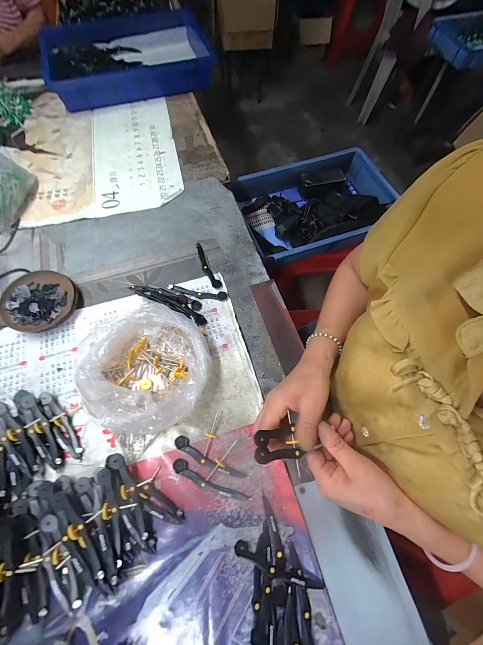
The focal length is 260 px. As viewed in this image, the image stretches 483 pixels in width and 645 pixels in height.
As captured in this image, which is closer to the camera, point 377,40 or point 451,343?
point 451,343

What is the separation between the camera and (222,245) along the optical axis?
0.532 m

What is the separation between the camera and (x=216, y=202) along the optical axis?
0.575 m

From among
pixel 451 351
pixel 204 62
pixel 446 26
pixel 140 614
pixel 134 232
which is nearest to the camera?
pixel 451 351

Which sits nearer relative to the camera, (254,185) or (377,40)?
(254,185)

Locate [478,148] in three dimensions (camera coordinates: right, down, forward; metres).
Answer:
(0.189, -0.139, 0.210)

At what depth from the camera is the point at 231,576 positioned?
32.9cm

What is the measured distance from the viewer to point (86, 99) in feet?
2.151

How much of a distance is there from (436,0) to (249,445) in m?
2.032

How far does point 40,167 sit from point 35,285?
334 millimetres

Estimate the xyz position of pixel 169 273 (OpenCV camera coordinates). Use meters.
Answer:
(-0.137, -0.093, 0.504)

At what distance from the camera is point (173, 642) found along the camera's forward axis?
0.305 metres

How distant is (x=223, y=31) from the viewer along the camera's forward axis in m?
1.354

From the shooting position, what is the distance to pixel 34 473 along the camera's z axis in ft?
1.171

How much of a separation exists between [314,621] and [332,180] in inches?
35.56

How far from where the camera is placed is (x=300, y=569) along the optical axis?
32.6 centimetres

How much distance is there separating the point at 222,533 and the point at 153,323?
11.96 inches

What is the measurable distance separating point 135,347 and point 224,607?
357 millimetres

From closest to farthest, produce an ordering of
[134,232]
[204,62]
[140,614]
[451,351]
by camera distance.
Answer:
[451,351] < [140,614] < [134,232] < [204,62]

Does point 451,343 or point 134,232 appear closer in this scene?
point 451,343

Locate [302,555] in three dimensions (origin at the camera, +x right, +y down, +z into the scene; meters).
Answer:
(0.077, 0.295, 0.333)

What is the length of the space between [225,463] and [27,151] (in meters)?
0.810

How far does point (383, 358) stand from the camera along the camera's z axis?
11.09 inches
